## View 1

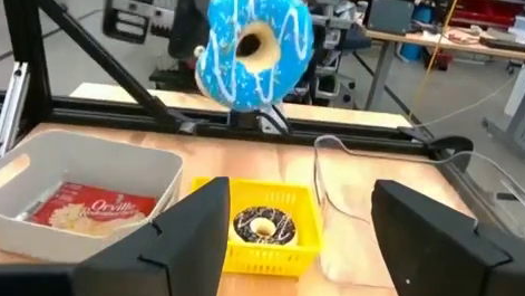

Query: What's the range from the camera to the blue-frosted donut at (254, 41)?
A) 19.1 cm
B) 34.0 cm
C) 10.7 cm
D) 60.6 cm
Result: A) 19.1 cm
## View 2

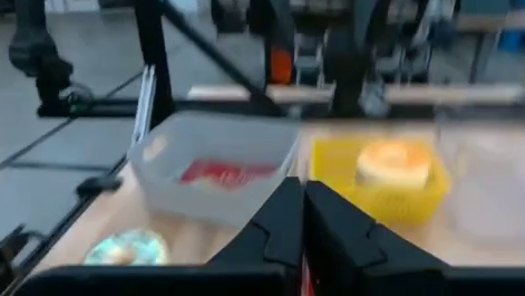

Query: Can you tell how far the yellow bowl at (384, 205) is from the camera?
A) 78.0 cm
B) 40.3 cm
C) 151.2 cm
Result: B) 40.3 cm
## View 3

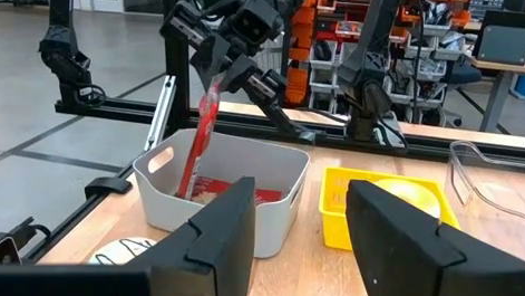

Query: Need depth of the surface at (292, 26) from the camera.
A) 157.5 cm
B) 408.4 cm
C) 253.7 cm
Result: C) 253.7 cm
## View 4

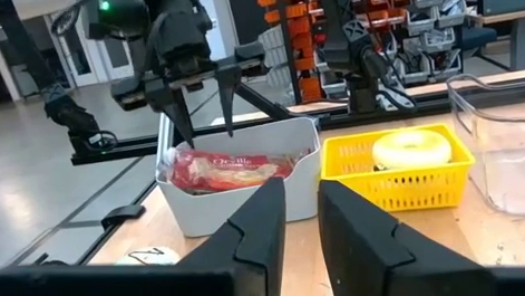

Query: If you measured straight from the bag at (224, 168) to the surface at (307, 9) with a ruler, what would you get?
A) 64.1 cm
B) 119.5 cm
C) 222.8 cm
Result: C) 222.8 cm
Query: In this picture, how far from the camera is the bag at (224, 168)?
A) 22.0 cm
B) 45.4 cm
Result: B) 45.4 cm
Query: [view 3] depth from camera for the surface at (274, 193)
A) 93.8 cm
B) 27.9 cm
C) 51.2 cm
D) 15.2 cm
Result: C) 51.2 cm
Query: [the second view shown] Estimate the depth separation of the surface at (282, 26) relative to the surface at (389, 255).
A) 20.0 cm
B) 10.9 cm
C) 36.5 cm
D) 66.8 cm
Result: A) 20.0 cm
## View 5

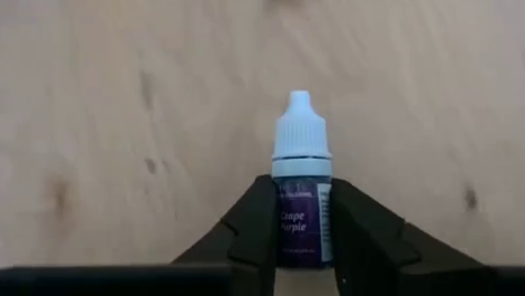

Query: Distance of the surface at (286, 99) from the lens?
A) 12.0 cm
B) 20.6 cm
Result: A) 12.0 cm
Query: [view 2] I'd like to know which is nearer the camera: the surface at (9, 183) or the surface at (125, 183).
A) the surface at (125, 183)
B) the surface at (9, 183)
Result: A) the surface at (125, 183)
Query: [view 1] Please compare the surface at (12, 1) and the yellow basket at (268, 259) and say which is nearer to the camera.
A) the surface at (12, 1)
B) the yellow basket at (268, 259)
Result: B) the yellow basket at (268, 259)
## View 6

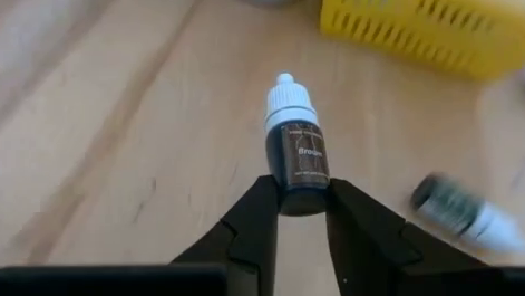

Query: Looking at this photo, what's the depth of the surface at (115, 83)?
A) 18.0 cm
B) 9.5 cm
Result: A) 18.0 cm
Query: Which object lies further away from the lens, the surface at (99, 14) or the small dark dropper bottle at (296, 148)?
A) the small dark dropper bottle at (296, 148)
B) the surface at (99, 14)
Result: B) the surface at (99, 14)
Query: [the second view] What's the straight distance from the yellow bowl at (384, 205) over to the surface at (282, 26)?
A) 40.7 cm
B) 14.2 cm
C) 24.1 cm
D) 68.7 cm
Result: C) 24.1 cm
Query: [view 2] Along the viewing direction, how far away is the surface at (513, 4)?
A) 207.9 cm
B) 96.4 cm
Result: A) 207.9 cm
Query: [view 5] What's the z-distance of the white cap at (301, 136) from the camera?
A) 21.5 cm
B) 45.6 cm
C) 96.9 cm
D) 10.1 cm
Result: D) 10.1 cm
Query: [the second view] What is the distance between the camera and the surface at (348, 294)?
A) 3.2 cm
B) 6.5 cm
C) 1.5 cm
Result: B) 6.5 cm
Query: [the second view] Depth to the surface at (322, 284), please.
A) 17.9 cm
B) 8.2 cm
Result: B) 8.2 cm
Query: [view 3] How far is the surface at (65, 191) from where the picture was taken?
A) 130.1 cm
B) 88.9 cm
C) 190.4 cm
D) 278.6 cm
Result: C) 190.4 cm
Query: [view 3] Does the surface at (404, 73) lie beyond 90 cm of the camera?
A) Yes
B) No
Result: A) Yes
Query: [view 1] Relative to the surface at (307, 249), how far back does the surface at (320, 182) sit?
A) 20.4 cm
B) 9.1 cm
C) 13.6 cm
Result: A) 20.4 cm
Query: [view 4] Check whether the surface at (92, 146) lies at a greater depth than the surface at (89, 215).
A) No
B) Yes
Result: A) No
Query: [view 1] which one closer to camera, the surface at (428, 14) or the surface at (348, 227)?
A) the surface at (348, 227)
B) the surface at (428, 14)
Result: A) the surface at (348, 227)
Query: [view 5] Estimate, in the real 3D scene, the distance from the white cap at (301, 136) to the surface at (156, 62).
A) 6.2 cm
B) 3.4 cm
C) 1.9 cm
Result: A) 6.2 cm
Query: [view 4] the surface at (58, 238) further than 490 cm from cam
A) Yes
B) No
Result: B) No
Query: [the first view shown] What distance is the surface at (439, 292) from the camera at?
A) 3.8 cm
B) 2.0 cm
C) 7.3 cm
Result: C) 7.3 cm
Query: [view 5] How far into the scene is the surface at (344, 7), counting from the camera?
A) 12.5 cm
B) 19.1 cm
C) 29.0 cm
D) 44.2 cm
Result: A) 12.5 cm
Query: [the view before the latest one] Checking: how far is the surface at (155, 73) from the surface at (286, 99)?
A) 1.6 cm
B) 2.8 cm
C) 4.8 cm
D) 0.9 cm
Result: C) 4.8 cm
